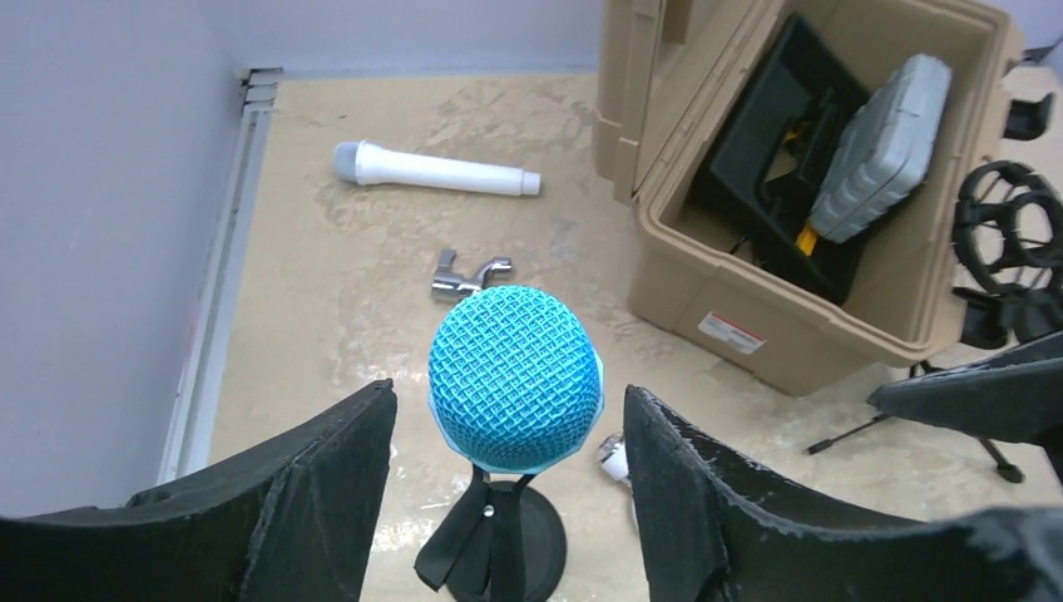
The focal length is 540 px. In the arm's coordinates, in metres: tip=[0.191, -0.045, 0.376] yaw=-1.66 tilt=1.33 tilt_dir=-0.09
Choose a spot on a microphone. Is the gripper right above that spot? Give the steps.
Microphone: pixel (514, 364)
Spot straight below the gripper: (510, 394)
Offset right in the picture: about 0.001 m
Offset up in the picture: about 0.000 m
Picture right, in the arm's axes = (cos(yaw), sin(yaw)) = (cos(-1.66), sin(-1.66)) = (-0.089, -0.996)
Picture up, in the arm's axes = (-sin(yaw), cos(yaw)) = (0.996, -0.089)
Move = offset right * picture right + offset up * picture up = 0.001 * (-0.089, -0.996) + 0.000 * (0.996, -0.089) = (0.000, -0.001) m
Goal = tip + move = (0.191, -0.045) + (0.000, -0.001) = (0.191, -0.046) m
Length of the move = sqrt(0.000^2 + (-0.001)^2) = 0.001 m
Lined up (within 0.02 m)? 0.001 < 0.02, so yes
